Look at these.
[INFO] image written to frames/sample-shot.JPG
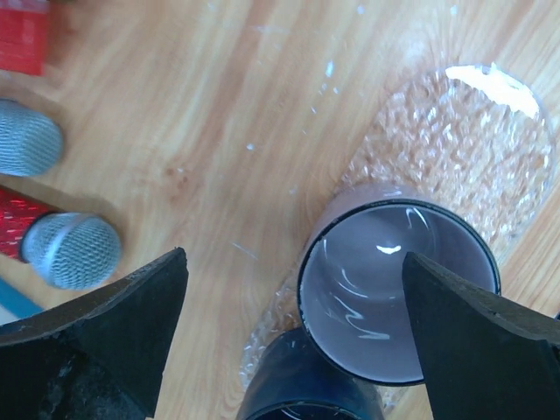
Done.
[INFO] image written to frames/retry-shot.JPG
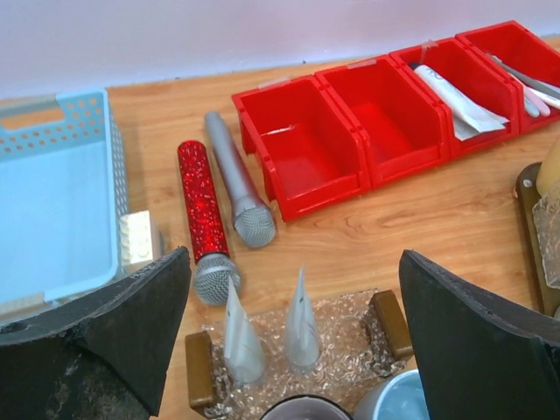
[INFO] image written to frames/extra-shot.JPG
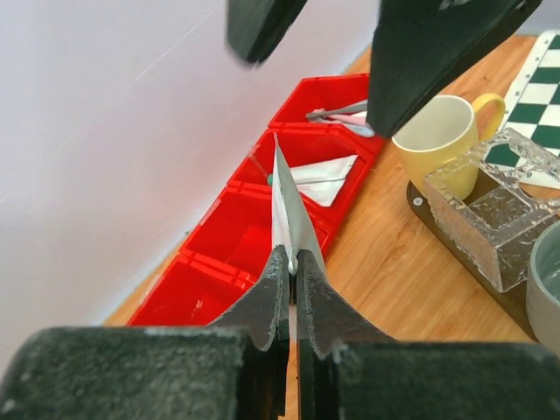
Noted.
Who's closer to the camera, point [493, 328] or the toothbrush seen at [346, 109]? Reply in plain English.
Should be point [493, 328].
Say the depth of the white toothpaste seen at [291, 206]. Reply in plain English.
Estimated at 5.9 inches.
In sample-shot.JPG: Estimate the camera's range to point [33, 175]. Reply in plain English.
About 9.8 inches.
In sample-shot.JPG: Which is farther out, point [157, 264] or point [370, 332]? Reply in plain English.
Point [370, 332] is the farther one.
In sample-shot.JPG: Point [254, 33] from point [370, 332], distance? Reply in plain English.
They're about 7.6 inches apart.
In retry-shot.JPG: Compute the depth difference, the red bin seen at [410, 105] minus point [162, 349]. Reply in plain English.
My estimate is 15.9 inches.
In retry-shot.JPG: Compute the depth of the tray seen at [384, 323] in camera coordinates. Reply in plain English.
I'd estimate 12.7 inches.
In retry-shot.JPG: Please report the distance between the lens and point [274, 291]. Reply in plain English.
Estimated at 16.8 inches.
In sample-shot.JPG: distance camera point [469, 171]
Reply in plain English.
Its depth is about 9.2 inches.
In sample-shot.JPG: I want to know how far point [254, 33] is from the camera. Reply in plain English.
I'd say 9.3 inches.
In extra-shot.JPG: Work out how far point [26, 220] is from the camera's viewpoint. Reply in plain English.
Its depth is about 21.5 inches.
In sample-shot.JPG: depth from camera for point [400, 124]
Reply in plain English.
Roughly 9.2 inches.
